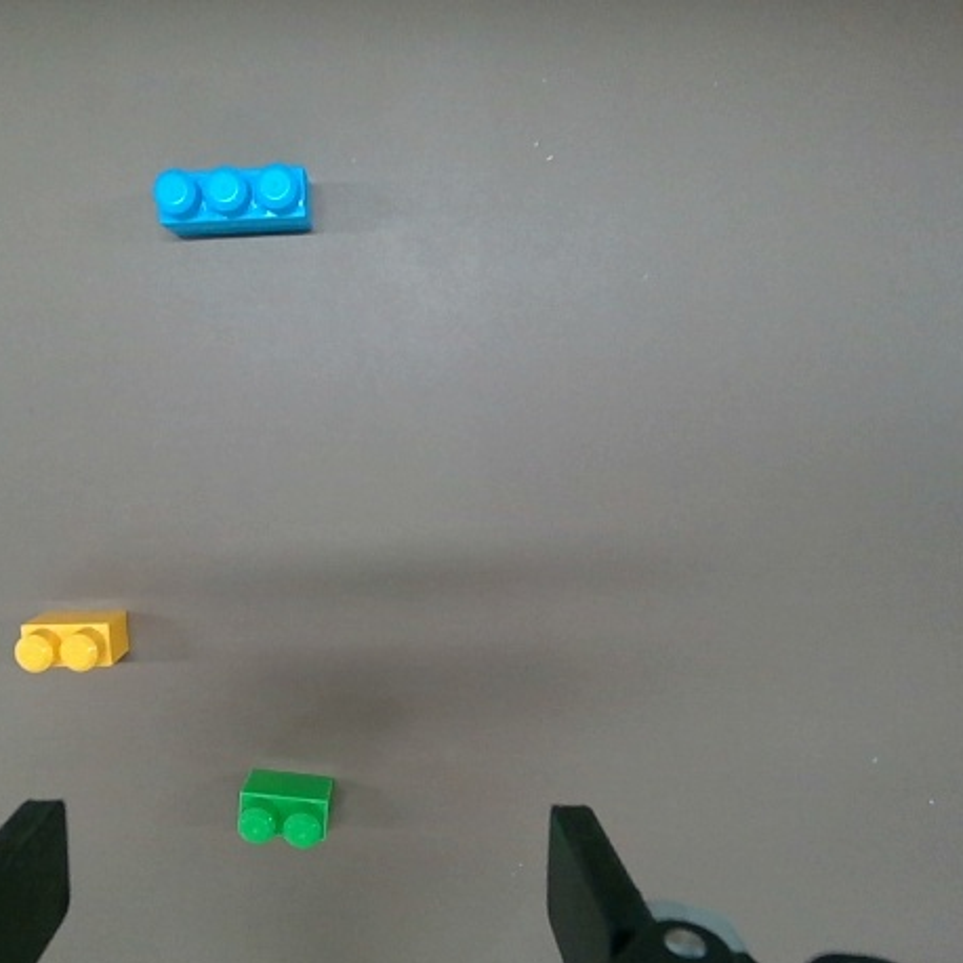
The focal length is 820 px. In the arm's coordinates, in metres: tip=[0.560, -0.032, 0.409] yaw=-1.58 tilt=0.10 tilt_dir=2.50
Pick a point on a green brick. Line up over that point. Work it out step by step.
Green brick: pixel (284, 806)
Spot straight below the gripper: (385, 501)
Offset right in the picture ≈ -0.071 m
Offset up in the picture ≈ -0.209 m
Picture right, in the arm's axes = (cos(yaw), sin(yaw)) = (cos(-1.58), sin(-1.58)) = (-0.009, -1.000)
Picture up, in the arm's axes = (-sin(yaw), cos(yaw)) = (1.000, -0.009)
Move = offset right * picture right + offset up * picture up = -0.071 * (-0.009, -1.000) + (-0.209) * (1.000, -0.009) = (-0.208, 0.073) m
Target = tip + move = (0.560, -0.032) + (-0.208, 0.073) = (0.352, 0.041) m
Length of the move = sqrt((-0.208)^2 + 0.073^2) = 0.220 m
Lined up to begin with (within 0.02 m)? 0.220 >= 0.02, so no
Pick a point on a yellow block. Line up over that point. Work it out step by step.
Yellow block: pixel (74, 638)
Spot straight below the gripper: (385, 501)
Offset right in the picture ≈ -0.208 m
Offset up in the picture ≈ -0.084 m
Picture right, in the arm's axes = (cos(yaw), sin(yaw)) = (cos(-1.58), sin(-1.58)) = (-0.009, -1.000)
Picture up, in the arm's axes = (-sin(yaw), cos(yaw)) = (1.000, -0.009)
Move = offset right * picture right + offset up * picture up = -0.208 * (-0.009, -1.000) + (-0.084) * (1.000, -0.009) = (-0.082, 0.209) m
Target = tip + move = (0.560, -0.032) + (-0.082, 0.209) = (0.478, 0.177) m
Length of the move = sqrt((-0.082)^2 + 0.209^2) = 0.225 m
Lined up to begin with (within 0.02 m)? 0.225 >= 0.02, so no
